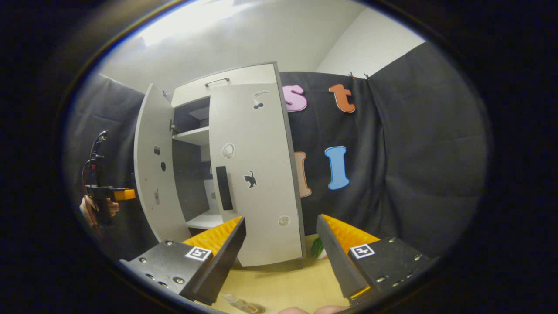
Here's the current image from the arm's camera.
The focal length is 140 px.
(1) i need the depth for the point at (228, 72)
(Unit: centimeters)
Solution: The point at (228, 72) lies at roughly 49.5 centimetres from the camera.
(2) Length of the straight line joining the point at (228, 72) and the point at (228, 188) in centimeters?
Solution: Measured in 3D, the distance from the point at (228, 72) to the point at (228, 188) is 57.2 centimetres.
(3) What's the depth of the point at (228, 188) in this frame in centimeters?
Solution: The point at (228, 188) appears at a camera distance of 41.5 centimetres.
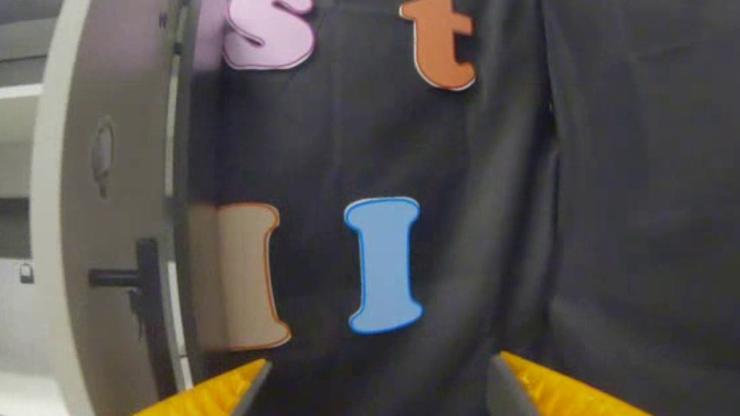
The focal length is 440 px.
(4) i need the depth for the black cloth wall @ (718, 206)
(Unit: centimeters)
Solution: The black cloth wall @ (718, 206) lies at roughly 60.7 centimetres from the camera.
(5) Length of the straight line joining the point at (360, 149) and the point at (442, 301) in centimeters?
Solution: Measured in 3D, the distance from the point at (360, 149) to the point at (442, 301) is 39.4 centimetres.
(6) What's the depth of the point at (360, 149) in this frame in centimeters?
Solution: The point at (360, 149) appears at a camera distance of 82.4 centimetres.
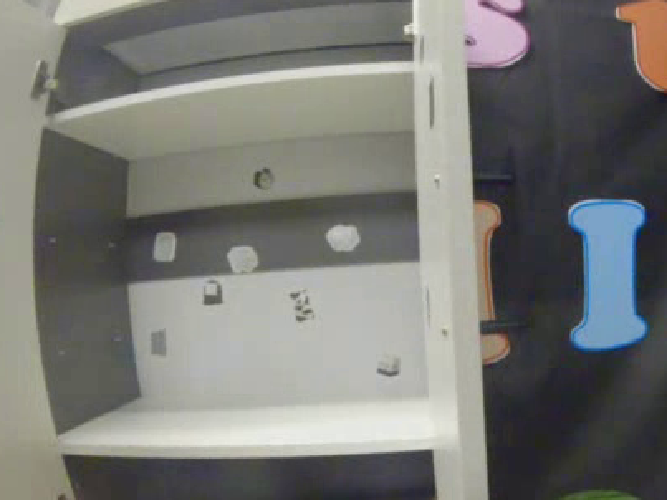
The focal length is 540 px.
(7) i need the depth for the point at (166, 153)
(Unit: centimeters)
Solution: The point at (166, 153) lies at roughly 81.7 centimetres from the camera.
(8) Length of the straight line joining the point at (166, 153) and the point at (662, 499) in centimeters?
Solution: Measured in 3D, the distance from the point at (166, 153) to the point at (662, 499) is 118.1 centimetres.
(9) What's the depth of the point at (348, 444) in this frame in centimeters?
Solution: The point at (348, 444) appears at a camera distance of 55.9 centimetres.
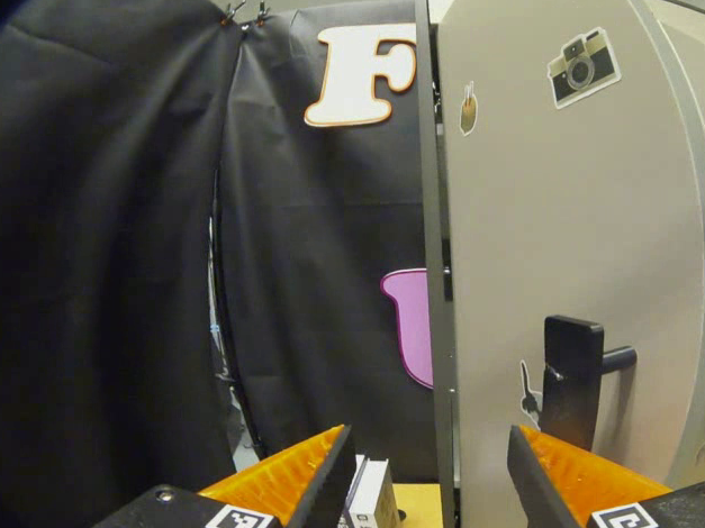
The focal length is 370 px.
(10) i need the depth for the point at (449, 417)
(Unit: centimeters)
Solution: The point at (449, 417) lies at roughly 32.4 centimetres from the camera.
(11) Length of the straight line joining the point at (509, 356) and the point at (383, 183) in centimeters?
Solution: Measured in 3D, the distance from the point at (509, 356) to the point at (383, 183) is 50.5 centimetres.
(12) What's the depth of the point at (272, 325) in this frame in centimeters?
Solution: The point at (272, 325) appears at a camera distance of 69.7 centimetres.
